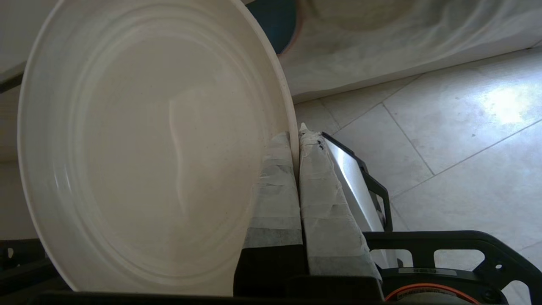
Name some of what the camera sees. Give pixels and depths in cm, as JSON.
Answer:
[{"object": "floor tiles", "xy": [500, 102], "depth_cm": 90.0}]

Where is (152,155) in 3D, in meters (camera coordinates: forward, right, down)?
(0.199, -0.089, 0.002)

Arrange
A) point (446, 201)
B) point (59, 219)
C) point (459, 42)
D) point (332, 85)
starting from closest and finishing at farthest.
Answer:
point (59, 219)
point (459, 42)
point (332, 85)
point (446, 201)

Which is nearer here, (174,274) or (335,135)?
(174,274)

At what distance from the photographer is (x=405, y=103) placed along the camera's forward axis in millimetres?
1018

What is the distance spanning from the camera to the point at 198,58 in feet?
0.58

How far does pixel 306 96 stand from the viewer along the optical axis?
1009 millimetres

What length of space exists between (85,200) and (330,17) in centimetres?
61.8

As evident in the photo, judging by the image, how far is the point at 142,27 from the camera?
0.578ft

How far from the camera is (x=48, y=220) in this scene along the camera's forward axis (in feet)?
0.59

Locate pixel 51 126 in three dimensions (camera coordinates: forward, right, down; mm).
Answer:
(187, -154, -19)

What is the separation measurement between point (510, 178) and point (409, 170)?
30.6 centimetres

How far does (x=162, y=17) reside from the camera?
6.73 inches

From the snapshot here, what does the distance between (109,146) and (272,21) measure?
585 millimetres

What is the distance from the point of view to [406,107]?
1018 mm

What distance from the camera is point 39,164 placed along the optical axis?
0.603 feet

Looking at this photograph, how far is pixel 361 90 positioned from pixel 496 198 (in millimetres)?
597

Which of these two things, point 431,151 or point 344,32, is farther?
point 431,151
